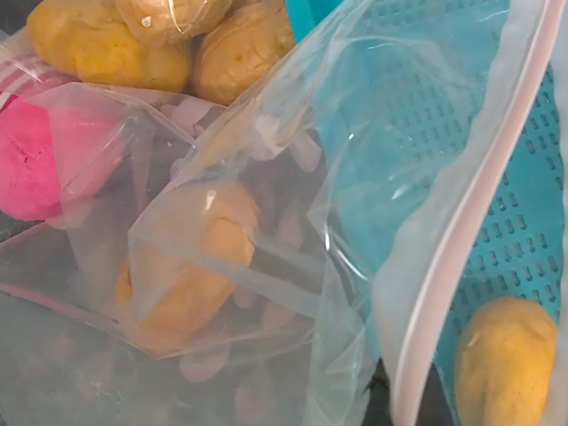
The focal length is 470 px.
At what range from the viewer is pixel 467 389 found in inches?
9.59

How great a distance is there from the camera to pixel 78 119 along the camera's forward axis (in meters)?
0.32

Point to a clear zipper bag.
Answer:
[465,92]

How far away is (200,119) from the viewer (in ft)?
1.03

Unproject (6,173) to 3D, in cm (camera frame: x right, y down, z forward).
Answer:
(-15.6, -2.6, 33.1)

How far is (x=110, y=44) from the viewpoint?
0.30m

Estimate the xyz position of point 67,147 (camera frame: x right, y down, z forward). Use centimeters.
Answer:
(-12.3, -4.0, 32.3)

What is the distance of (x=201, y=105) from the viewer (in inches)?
12.56

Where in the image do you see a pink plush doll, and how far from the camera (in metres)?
(25, 150), 0.323 metres

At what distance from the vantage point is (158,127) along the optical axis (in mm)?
317

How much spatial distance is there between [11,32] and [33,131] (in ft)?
0.18

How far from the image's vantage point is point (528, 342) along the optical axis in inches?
9.17

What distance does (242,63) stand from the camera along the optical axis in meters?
0.31
